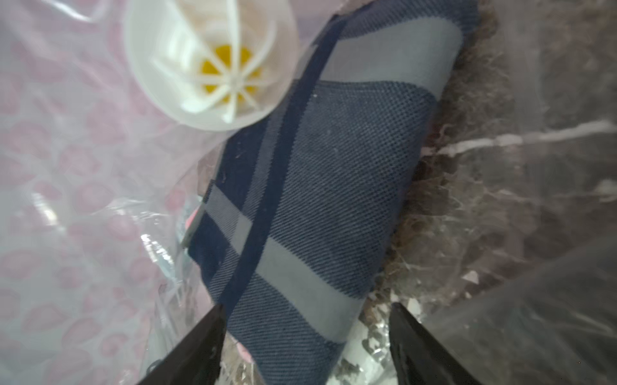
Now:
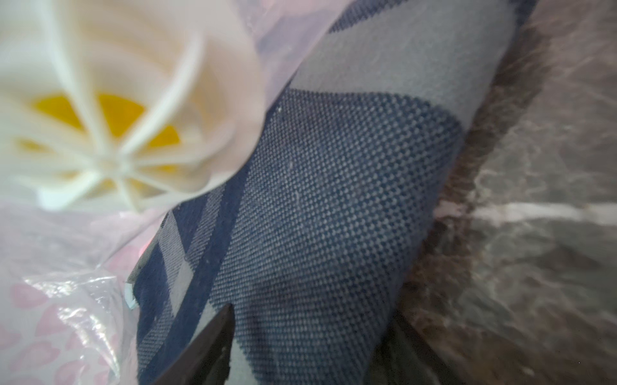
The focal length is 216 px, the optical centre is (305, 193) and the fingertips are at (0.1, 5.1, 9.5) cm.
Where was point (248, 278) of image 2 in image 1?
[300, 213]
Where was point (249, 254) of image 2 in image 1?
[300, 197]
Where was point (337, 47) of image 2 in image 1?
[355, 50]
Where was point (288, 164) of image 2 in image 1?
[326, 132]
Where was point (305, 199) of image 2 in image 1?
[341, 151]
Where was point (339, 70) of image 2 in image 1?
[357, 67]
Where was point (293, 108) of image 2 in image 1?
[325, 94]
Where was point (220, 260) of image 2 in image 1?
[276, 207]
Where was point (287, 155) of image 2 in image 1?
[325, 126]
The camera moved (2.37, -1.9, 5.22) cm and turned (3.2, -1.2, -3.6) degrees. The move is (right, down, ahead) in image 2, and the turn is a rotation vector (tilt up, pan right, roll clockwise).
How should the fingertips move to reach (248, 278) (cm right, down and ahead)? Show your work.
Same point in image 1: (300, 213)
Lens distortion: small
With the camera's turn undone = (300, 213) rotated by (-3.2, 1.2, 3.6) degrees = (303, 225)
Parallax in x = 303 - 248 = 55 px
Pixels from centre = 303 - 305 = -2 px
Depth = (focal length * move right - pixels from centre * move ahead) / parallax = (216 * 2.37 - (-2) * 5.22) / 55 = (511.92 - (-10.44)) / 55 = 522.36 / 55 = 9.5 cm
Right of the camera ~ -2.5 cm
Down from the camera ~ 3.5 cm
Offset = (right, down, depth) - fingertips = (-2.5, 3.5, 9.5) - (0.1, 5.1, 9.5) = (-2.6, -1.6, 0.0) cm
Between the fingers? maybe
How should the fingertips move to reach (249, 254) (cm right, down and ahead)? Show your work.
Same point in image 1: (300, 197)
Lens distortion: small
With the camera's turn undone = (300, 197) rotated by (-3.2, 1.2, 3.6) degrees = (304, 209)
Parallax in x = 304 - 249 = 55 px
Pixels from centre = 304 - 305 = -1 px
Depth = (focal length * move right - pixels from centre * move ahead) / parallax = (216 * 2.37 - (-1) * 5.22) / 55 = (511.92 - (-5.22)) / 55 = 517.14 / 55 = 9.4 cm
Right of the camera ~ -2.5 cm
Down from the camera ~ 2.5 cm
Offset = (right, down, depth) - fingertips = (-2.5, 2.5, 9.4) - (0.1, 5.1, 9.5) = (-2.6, -2.6, -0.1) cm
Between the fingers? no
